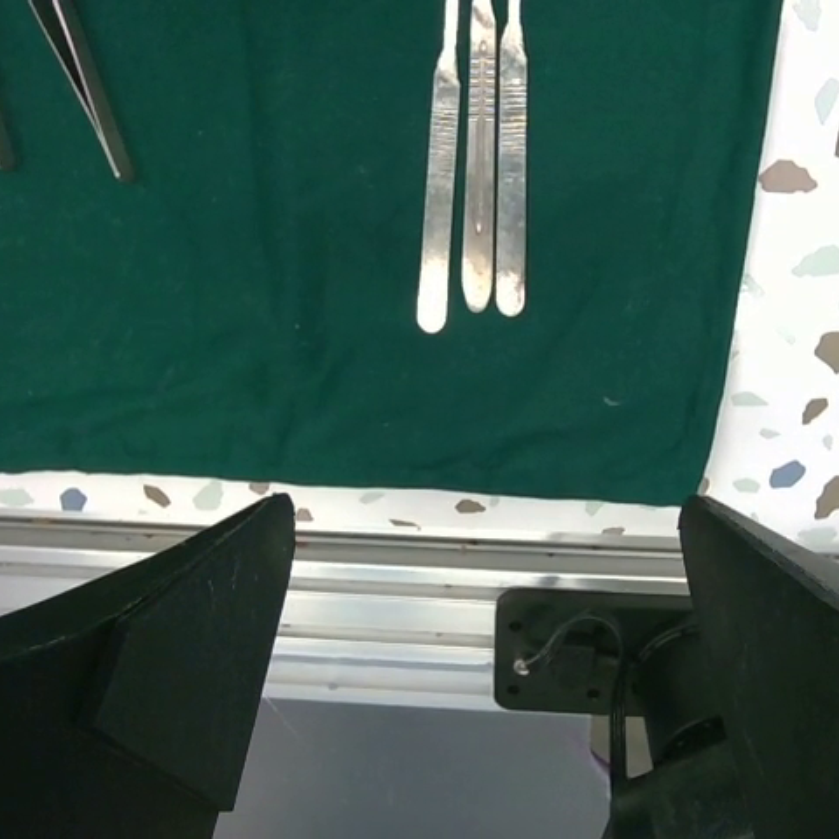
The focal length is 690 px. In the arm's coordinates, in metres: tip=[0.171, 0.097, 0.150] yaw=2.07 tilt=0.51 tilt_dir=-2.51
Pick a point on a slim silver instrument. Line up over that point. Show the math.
Slim silver instrument: pixel (446, 79)
Going straight down, the gripper lands at: (514, 348)
Error right in the picture ≈ -0.025 m
Error up in the picture ≈ 0.099 m
Picture right, in the arm's axes = (cos(yaw), sin(yaw)) = (cos(2.07), sin(2.07)) = (-0.479, 0.878)
Picture up, in the arm's axes = (-sin(yaw), cos(yaw)) = (-0.878, -0.479)
Move = error right · picture right + error up · picture up = -0.025 · (-0.479, 0.878) + 0.099 · (-0.878, -0.479) = (-0.075, -0.069) m
Target = tip + move = (0.171, 0.097) + (-0.075, -0.069) = (0.096, 0.028) m
Distance to move = √((-0.075)² + (-0.069)²) = 0.102 m
Lined up to begin with (within 0.02 m)? 0.102 ≥ 0.02, so no
